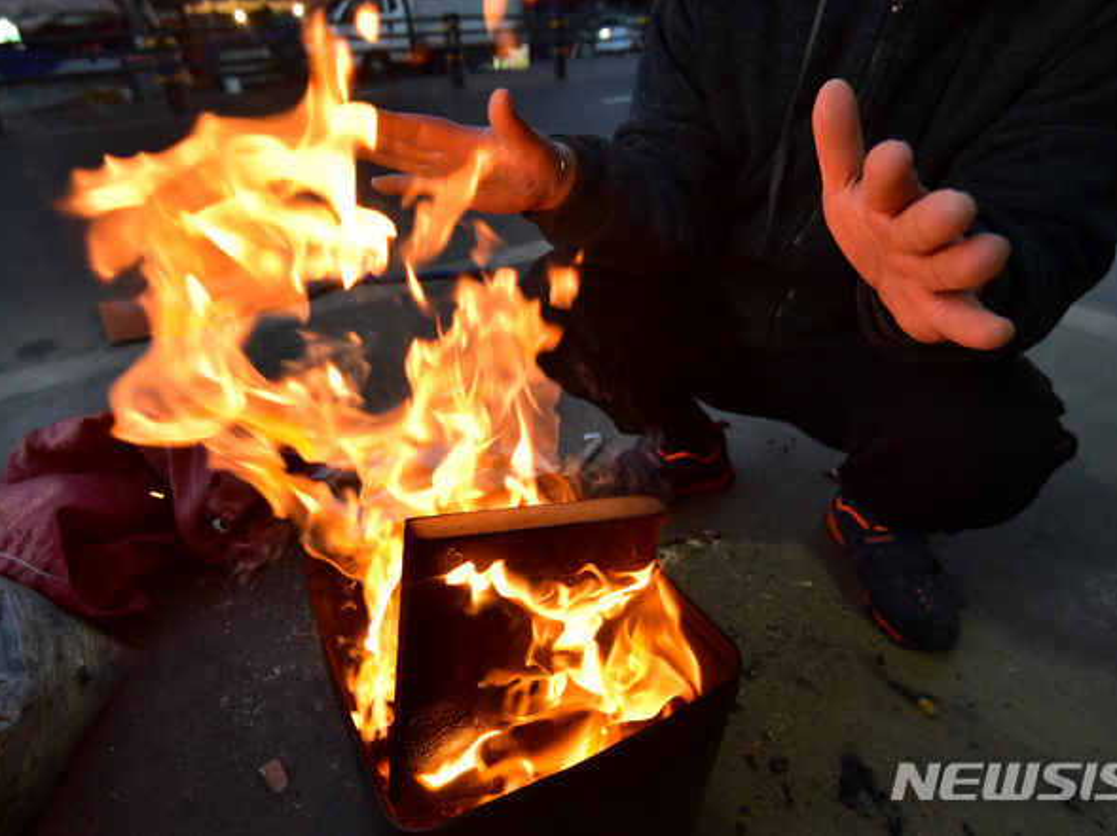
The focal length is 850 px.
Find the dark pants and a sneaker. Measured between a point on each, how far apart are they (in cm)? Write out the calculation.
Dark pants: at (818, 395), depth ≈ 96.6 cm
Sneaker: at (897, 579), depth ≈ 95.1 cm
Difference in the image plane ≈ 22.1 cm
Depth difference = 96.6 − 95.1 = 1.5 cm
Straight-line distance = √(difference in the image plane² + depth difference²) = √(22.1² + 1.5²) = 22.2 cm
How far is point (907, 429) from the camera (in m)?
0.855
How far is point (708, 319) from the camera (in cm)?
106.1
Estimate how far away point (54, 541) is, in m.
0.916
